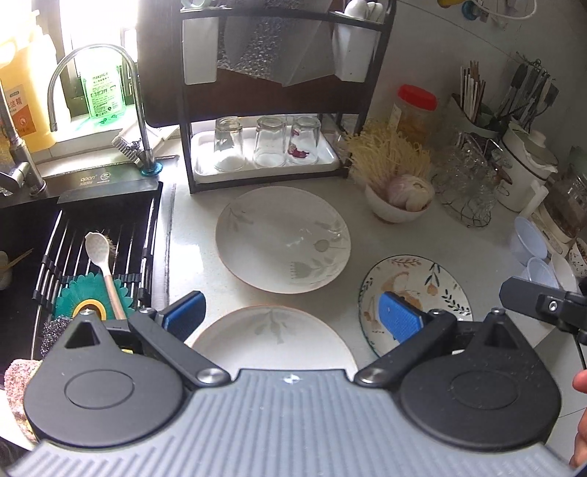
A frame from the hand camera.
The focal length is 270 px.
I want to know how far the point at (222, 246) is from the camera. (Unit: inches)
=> About 14.1 inches
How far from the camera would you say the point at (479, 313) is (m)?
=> About 0.366 metres
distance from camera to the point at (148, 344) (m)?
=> About 0.073 metres
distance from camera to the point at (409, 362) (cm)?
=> About 6.4 centimetres
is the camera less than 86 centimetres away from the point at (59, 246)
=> Yes
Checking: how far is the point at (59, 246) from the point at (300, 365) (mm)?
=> About 479 millimetres
